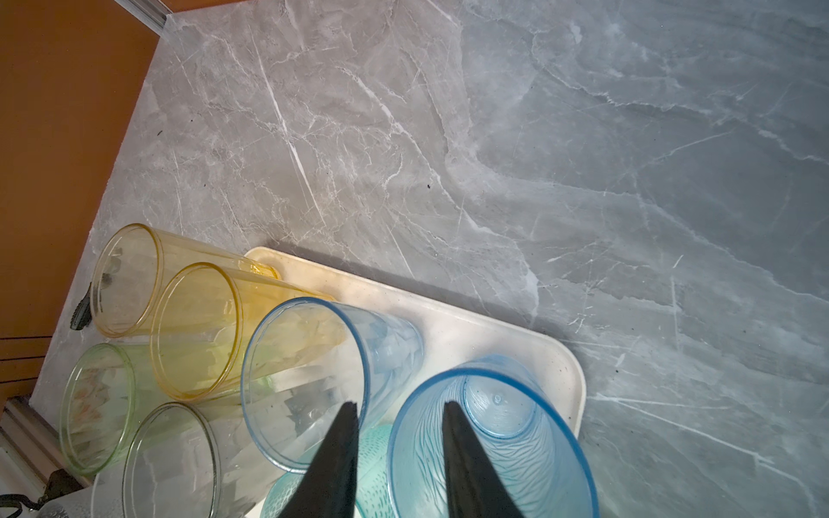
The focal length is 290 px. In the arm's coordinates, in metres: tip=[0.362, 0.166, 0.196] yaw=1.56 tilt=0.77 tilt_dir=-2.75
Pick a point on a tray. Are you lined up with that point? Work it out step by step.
Tray: at (462, 335)
Where the gripper would land if lowered vertically: (432, 391)
Error right in the image ≈ -0.008 m, after correcting for the viewing angle (in raw pixels, the point is right of the landing spot)
Error up in the image ≈ 0.018 m
Image right, in the arm's axes = (cos(yaw), sin(yaw)) = (cos(1.56), sin(1.56)) = (0.011, 1.000)
Image up, in the arm's axes = (-sin(yaw), cos(yaw)) = (-1.000, 0.011)
Move = error right × image right + error up × image up = -0.008 × (0.011, 1.000) + 0.018 × (-1.000, 0.011) = (-0.018, -0.008) m
Target = tip + move = (0.362, 0.166) + (-0.018, -0.008) = (0.344, 0.158) m
Length of the move = √((-0.018)² + (-0.008)²) = 0.01970 m
Lined up (within 0.02 m)? 0.01970 < 0.02, so yes
